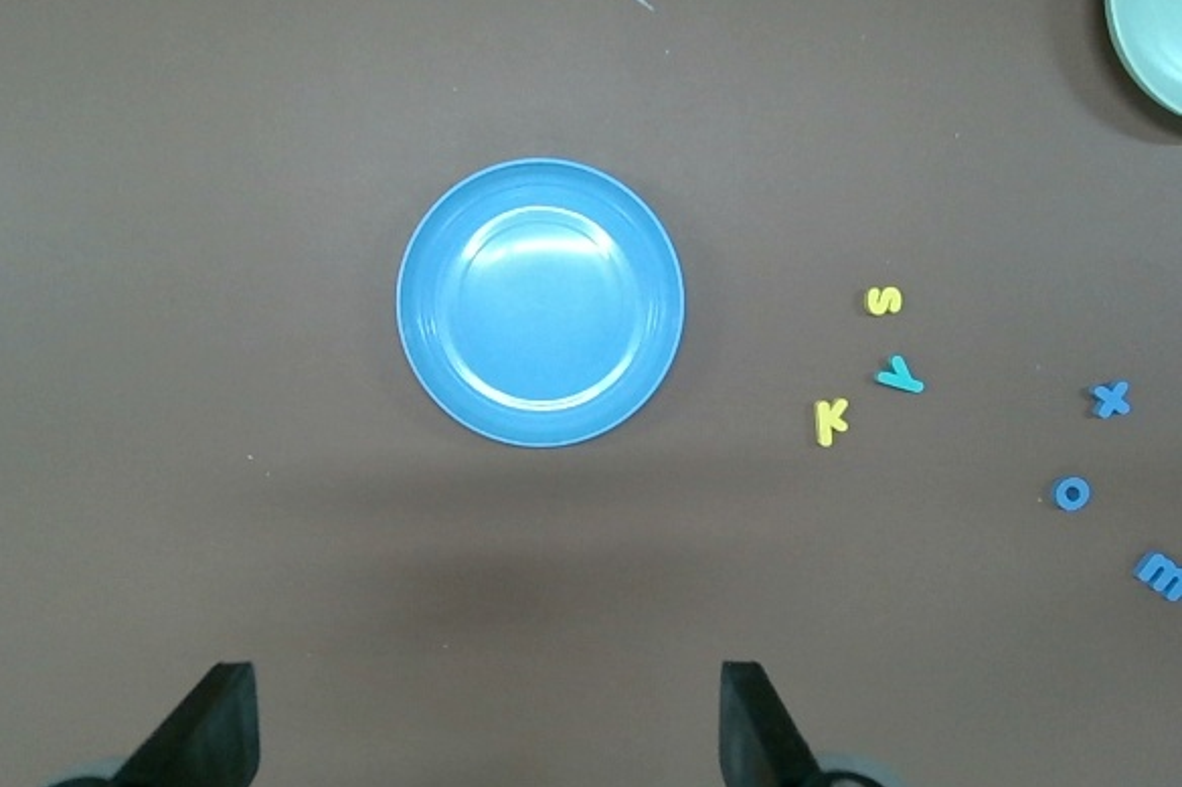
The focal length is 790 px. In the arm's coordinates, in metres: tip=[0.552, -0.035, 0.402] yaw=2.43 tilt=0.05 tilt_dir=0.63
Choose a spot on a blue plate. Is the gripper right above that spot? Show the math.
Blue plate: pixel (541, 278)
Where the gripper would land: (532, 396)
Offset right in the image ≈ 0.008 m
Offset up in the image ≈ 0.084 m
Image right, in the arm's axes = (cos(yaw), sin(yaw)) = (cos(2.43), sin(2.43)) = (-0.757, 0.653)
Image up, in the arm's axes = (-sin(yaw), cos(yaw)) = (-0.653, -0.757)
Move = offset right · image right + offset up · image up = 0.008 · (-0.757, 0.653) + 0.084 · (-0.653, -0.757) = (-0.061, -0.058) m
Target = tip + move = (0.552, -0.035) + (-0.061, -0.058) = (0.491, -0.093) m
Length of the move = √((-0.061)² + (-0.058)²) = 0.084 m
Lined up (within 0.02 m)? 0.084 ≥ 0.02, so no
